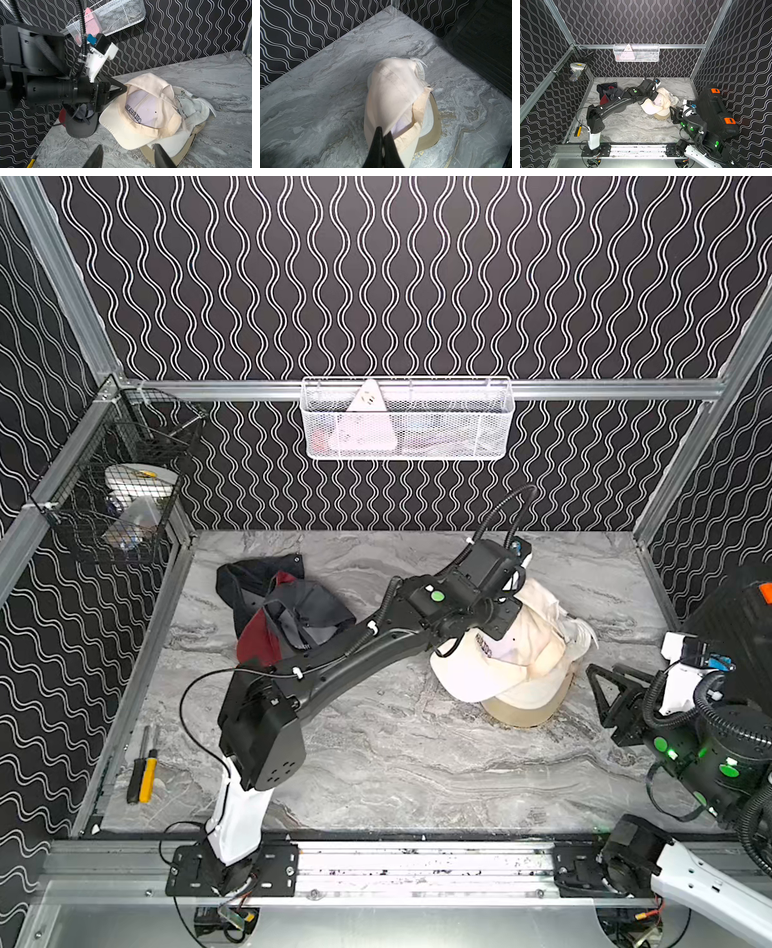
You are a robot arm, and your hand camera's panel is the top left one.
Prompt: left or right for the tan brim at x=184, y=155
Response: My answer: right.

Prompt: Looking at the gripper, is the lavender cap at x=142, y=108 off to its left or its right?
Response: The lavender cap at x=142, y=108? right.

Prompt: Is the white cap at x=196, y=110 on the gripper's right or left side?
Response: For the white cap at x=196, y=110, it's right.

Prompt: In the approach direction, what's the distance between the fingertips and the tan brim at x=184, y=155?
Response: 6.0 in in the pointing direction.

